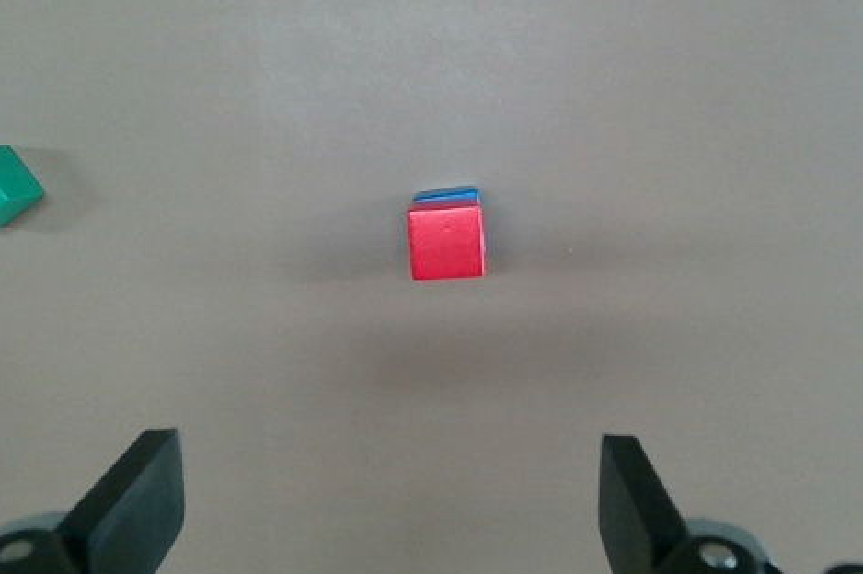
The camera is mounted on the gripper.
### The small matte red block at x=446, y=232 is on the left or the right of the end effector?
Right.

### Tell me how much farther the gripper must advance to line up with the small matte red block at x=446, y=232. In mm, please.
314 mm.

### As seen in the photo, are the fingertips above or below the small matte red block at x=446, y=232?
Below.

